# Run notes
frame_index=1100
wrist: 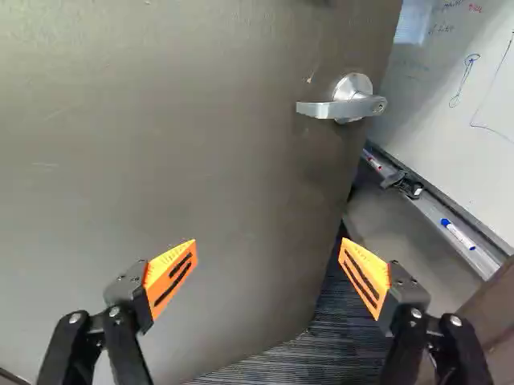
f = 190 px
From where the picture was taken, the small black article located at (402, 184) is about 75.2cm away.
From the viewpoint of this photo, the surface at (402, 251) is 93.8cm away.
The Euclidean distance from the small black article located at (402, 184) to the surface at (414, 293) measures 79.0cm.
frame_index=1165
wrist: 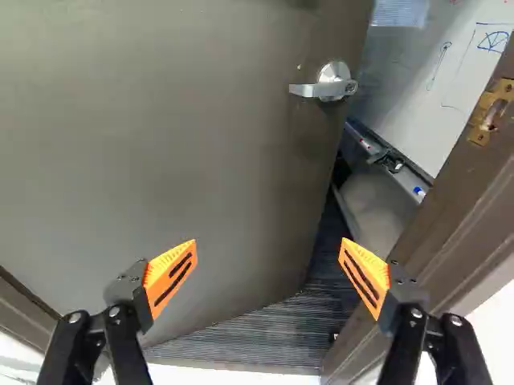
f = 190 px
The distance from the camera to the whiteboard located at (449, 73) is 60.6cm.
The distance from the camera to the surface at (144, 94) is 35.0cm.
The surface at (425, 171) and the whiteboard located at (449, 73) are 32.5cm apart.
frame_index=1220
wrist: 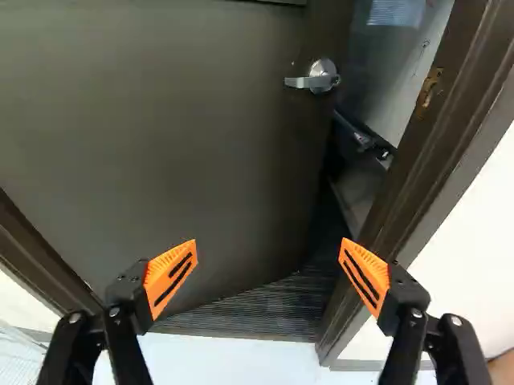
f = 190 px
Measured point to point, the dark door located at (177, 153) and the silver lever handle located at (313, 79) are 40.8cm apart.
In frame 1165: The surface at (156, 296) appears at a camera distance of 12.6cm.
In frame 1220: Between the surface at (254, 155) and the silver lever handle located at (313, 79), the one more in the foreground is the silver lever handle located at (313, 79).
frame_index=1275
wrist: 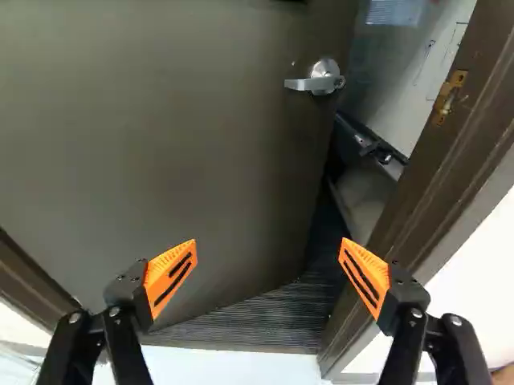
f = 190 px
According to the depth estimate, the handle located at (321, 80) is 45.3cm from the camera.
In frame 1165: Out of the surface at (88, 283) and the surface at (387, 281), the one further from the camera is the surface at (88, 283).
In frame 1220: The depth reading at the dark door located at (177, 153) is 52.6cm.
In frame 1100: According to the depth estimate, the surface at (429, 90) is 69.4cm from the camera.
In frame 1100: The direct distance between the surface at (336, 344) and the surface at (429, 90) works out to 111.7cm.
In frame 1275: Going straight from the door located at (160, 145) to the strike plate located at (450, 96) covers 54.0cm.
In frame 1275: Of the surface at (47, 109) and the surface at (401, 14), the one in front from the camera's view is the surface at (47, 109).
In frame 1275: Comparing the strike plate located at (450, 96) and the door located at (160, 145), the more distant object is the door.
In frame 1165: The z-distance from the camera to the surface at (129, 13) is 28.5cm.
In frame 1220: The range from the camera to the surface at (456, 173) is 25.5cm.
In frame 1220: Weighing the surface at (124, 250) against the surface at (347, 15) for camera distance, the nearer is the surface at (347, 15).
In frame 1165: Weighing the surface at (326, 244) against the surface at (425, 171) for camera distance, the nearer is the surface at (425, 171).
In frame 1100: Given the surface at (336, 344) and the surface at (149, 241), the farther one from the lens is the surface at (336, 344).
